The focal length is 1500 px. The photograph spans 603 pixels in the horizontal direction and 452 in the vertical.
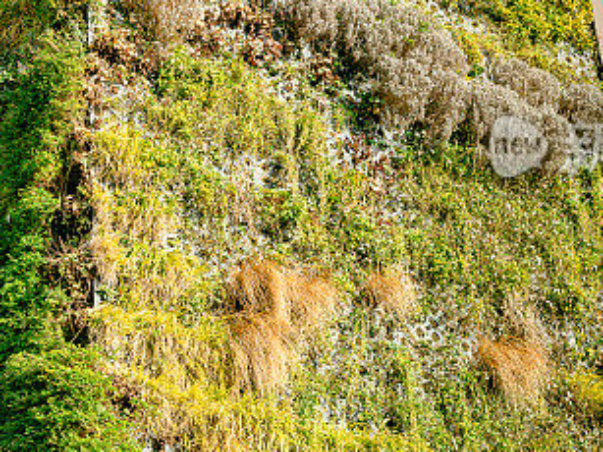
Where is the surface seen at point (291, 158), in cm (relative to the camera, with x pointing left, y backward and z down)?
(8, -1246, -56)

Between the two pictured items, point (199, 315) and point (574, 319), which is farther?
point (574, 319)

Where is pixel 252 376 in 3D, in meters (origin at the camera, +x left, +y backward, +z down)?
(0.37, -11.18, 1.11)

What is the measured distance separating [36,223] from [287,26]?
329 cm

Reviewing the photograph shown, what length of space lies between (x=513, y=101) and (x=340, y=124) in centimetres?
201

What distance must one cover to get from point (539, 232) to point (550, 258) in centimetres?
25

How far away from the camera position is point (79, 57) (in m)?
11.7

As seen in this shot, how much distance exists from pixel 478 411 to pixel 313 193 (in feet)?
7.25

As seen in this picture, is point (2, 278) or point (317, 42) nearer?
point (2, 278)

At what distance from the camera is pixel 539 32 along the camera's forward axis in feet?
49.9

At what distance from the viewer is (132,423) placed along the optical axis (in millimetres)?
10522

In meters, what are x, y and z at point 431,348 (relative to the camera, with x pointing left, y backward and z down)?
(-1.05, -12.51, 1.00)

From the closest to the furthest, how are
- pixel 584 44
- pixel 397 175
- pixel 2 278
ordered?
1. pixel 2 278
2. pixel 397 175
3. pixel 584 44

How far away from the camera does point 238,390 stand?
11.1m

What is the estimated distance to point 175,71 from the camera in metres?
12.2

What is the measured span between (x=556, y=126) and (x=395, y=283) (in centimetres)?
293

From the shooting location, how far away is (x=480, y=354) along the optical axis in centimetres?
1275

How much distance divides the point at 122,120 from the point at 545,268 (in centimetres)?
425

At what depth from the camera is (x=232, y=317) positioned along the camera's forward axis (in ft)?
37.3

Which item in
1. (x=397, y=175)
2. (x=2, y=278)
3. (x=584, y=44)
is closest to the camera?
(x=2, y=278)

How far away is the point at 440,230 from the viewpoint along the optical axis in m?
13.2

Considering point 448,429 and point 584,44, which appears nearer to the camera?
point 448,429

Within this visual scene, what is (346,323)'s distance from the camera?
39.7 feet
